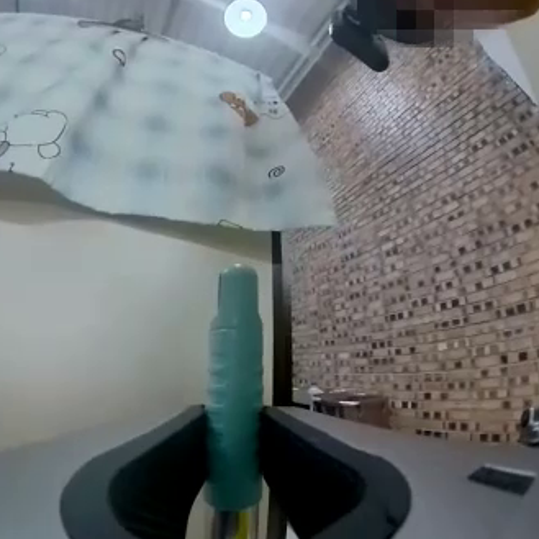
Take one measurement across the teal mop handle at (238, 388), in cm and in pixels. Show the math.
Actual size ≈ 2.2 cm
Opposite edges: (208, 388), (262, 388)
Apparent size = 262 − 208 = 54 px
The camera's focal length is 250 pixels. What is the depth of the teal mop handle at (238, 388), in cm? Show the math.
Depth = focal length × actual size ÷ apparent size = 250 × 2.2 ÷ 54 = 10.2 cm
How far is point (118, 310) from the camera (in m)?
0.194
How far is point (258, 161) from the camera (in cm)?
28.3
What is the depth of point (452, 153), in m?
1.286
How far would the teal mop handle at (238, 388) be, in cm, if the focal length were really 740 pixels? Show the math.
Depth = focal length × actual size ÷ apparent size = 740 × 2.2 ÷ 54 = 30.1 cm
